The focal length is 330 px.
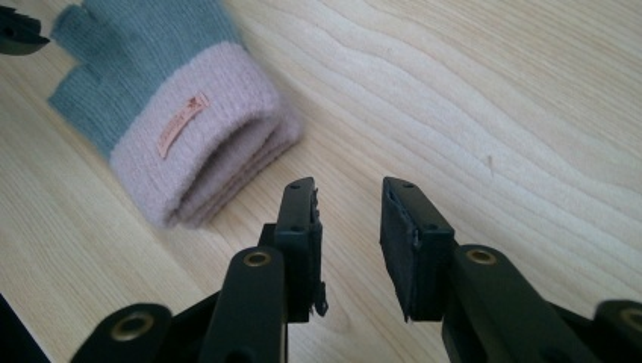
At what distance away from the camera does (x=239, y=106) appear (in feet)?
0.466

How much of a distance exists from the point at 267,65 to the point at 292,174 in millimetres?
65

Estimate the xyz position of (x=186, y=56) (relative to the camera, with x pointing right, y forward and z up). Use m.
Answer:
(-0.072, 0.178, 0.068)

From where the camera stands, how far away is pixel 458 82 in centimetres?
16.4

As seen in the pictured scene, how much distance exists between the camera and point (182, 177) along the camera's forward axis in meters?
0.140

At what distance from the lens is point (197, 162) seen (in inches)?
5.53

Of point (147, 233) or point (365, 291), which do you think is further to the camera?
point (147, 233)

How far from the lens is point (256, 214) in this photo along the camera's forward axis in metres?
0.167

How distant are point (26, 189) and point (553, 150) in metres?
0.284

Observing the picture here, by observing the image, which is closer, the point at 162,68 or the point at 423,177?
the point at 423,177

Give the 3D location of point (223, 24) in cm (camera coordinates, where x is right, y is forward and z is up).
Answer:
(-5.3, 18.0, 8.6)

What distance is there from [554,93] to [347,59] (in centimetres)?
10.2

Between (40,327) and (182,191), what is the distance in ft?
0.393

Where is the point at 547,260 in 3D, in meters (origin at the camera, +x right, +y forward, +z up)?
(0.099, 0.142, -0.035)

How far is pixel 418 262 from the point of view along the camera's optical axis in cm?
7.3

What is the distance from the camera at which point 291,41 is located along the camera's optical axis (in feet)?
0.601

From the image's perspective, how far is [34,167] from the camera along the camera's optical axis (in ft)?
0.638

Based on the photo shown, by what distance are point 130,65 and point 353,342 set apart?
7.43 inches

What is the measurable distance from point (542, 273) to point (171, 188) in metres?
0.164

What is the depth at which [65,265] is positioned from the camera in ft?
0.585

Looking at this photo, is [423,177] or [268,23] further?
[268,23]
